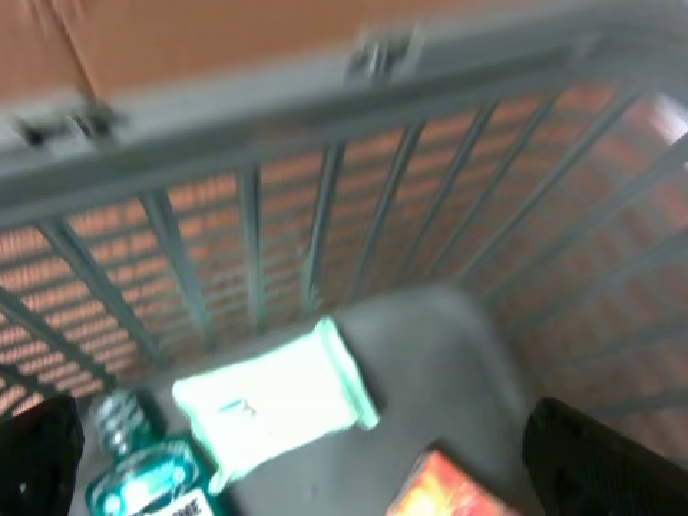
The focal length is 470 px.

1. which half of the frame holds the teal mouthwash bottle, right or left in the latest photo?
left
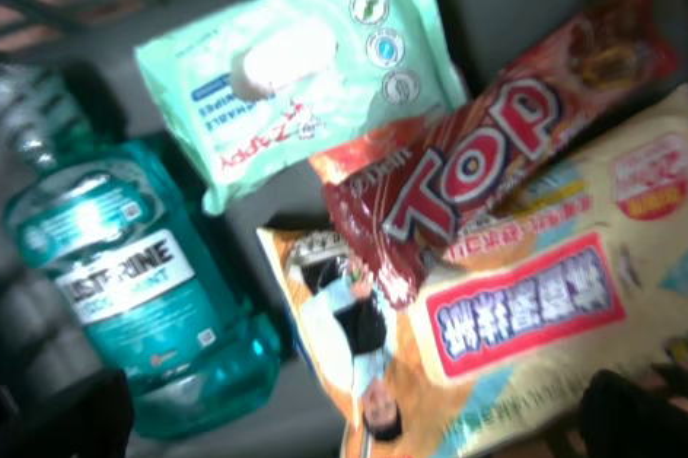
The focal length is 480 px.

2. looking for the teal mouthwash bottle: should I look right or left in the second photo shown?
left
